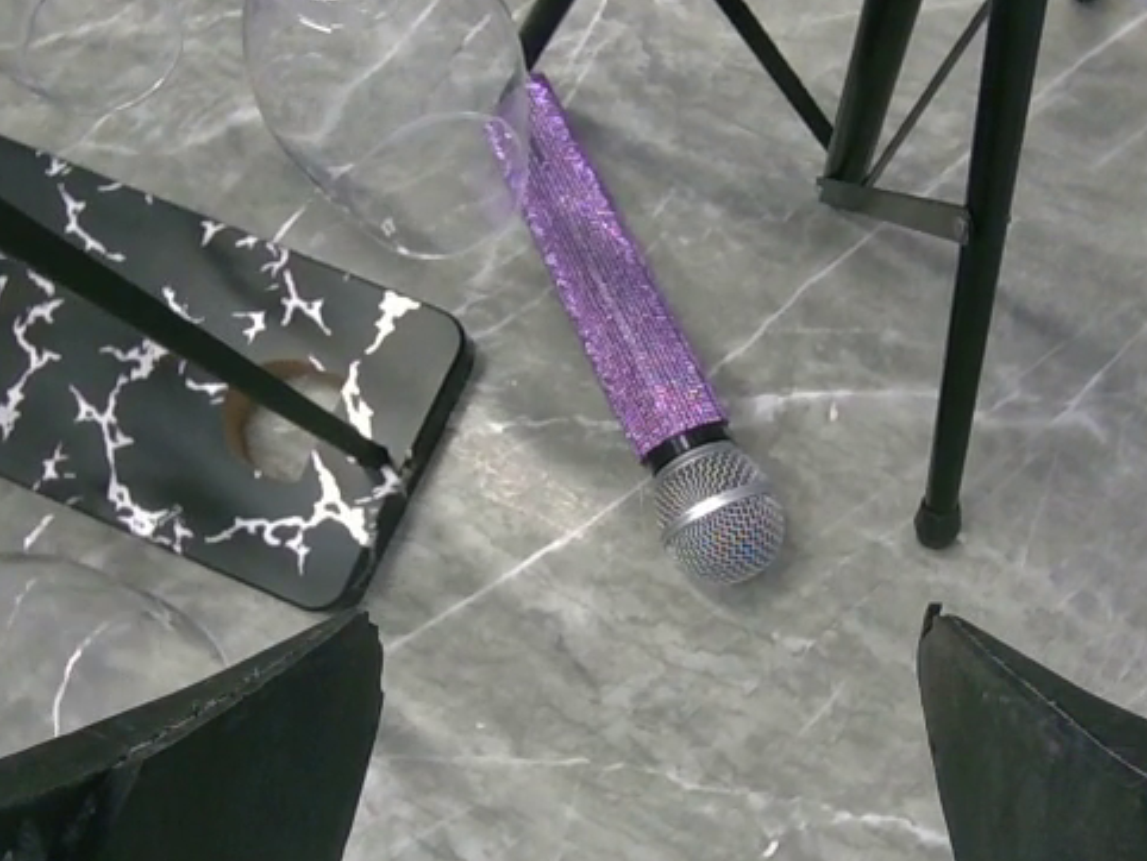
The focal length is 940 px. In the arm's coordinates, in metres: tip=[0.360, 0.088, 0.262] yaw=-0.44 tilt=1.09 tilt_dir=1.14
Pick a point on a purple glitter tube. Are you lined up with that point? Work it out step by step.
Purple glitter tube: at (641, 353)
Spot straight below the gripper: (683, 691)
Gap right in the image ≈ -0.017 m
Gap up in the image ≈ 0.134 m
Image right, in the arm's axes = (cos(yaw), sin(yaw)) = (cos(-0.44), sin(-0.44)) = (0.905, -0.426)
Image up, in the arm's axes = (-sin(yaw), cos(yaw)) = (0.426, 0.905)
Move = gap right × image right + gap up × image up = -0.017 × (0.905, -0.426) + 0.134 × (0.426, 0.905) = (0.042, 0.129) m
Goal = tip + move = (0.360, 0.088) + (0.042, 0.129) = (0.402, 0.217) m
Distance to move = √(0.042² + 0.129²) = 0.136 m
Lined up (within 0.02 m)? 0.136 ≥ 0.02, so no
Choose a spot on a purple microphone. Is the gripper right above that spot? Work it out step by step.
Purple microphone: at (719, 512)
Spot straight below the gripper: (683, 691)
Gap right in the image ≈ 0.015 m
Gap up in the image ≈ 0.065 m
Image right, in the arm's axes = (cos(yaw), sin(yaw)) = (cos(-0.44), sin(-0.44)) = (0.905, -0.426)
Image up, in the arm's axes = (-sin(yaw), cos(yaw)) = (0.426, 0.905)
Move = gap right × image right + gap up × image up = 0.015 × (0.905, -0.426) + 0.065 × (0.426, 0.905) = (0.041, 0.052) m
Goal = tip + move = (0.360, 0.088) + (0.041, 0.052) = (0.401, 0.140) m
Distance to move = √(0.041² + 0.052²) = 0.066 m
Lined up (within 0.02 m)? 0.066 ≥ 0.02, so no
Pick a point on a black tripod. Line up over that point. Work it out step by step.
Black tripod: at (1010, 15)
Spot straight below the gripper: (683, 691)
Gap right in the image ≈ 0.082 m
Gap up in the image ≈ 0.152 m
Image right, in the arm's axes = (cos(yaw), sin(yaw)) = (cos(-0.44), sin(-0.44)) = (0.905, -0.426)
Image up, in the arm's axes = (-sin(yaw), cos(yaw)) = (0.426, 0.905)
Move = gap right × image right + gap up × image up = 0.082 × (0.905, -0.426) + 0.152 × (0.426, 0.905) = (0.139, 0.103) m
Goal = tip + move = (0.360, 0.088) + (0.139, 0.103) = (0.499, 0.191) m
Distance to move = √(0.139² + 0.103²) = 0.173 m
Lined up to begin with (within 0.02 m)? 0.173 ≥ 0.02, so no
